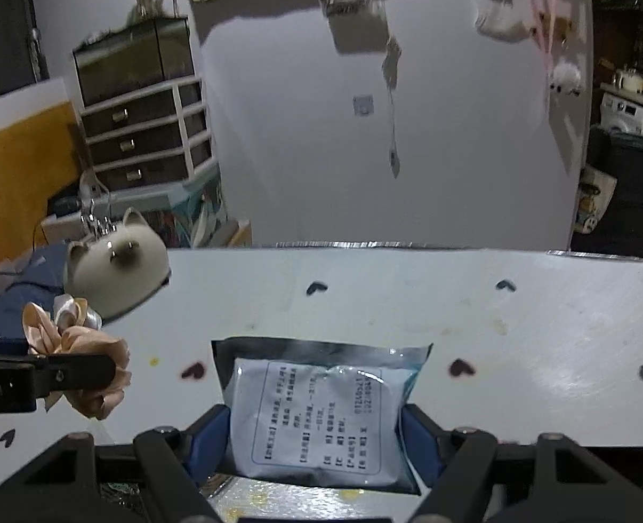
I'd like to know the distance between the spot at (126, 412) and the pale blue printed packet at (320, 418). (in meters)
roughly 0.348 m
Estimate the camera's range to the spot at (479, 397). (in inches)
I'd say 13.9 in.
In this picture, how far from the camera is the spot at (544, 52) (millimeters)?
Roughly 866 mm from the viewpoint.
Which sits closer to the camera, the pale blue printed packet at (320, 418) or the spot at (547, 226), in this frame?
the pale blue printed packet at (320, 418)
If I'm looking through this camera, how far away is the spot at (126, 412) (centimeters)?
About 37.6 cm.
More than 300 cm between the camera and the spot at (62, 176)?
No.
